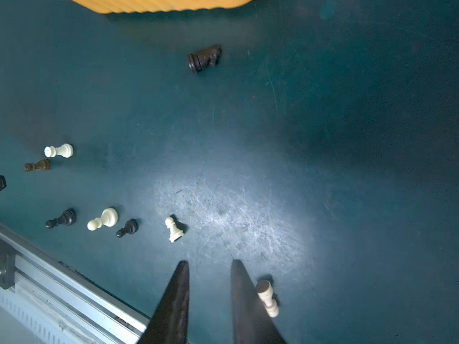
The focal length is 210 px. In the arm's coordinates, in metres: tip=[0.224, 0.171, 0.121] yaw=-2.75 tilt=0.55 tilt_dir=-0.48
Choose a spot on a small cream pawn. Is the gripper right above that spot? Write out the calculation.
Small cream pawn: at (108, 219)
Spot straight below the gripper: (246, 207)
Error right in the image ≈ -0.167 m
Error up in the image ≈ -0.030 m
Image right, in the arm's axes = (cos(yaw), sin(yaw)) = (cos(-2.75), sin(-2.75)) = (-0.924, -0.382)
Image up, in the arm's axes = (-sin(yaw), cos(yaw)) = (0.382, -0.924)
Move = error right * image right + error up * image up = -0.167 * (-0.924, -0.382) + (-0.030) * (0.382, -0.924) = (0.143, 0.092) m
Goal = tip + move = (0.224, 0.171) + (0.143, 0.092) = (0.367, 0.263) m
Length of the move = sqrt(0.143^2 + 0.092^2) = 0.170 m
Lined up (within 0.02 m)? 0.170 >= 0.02, so no
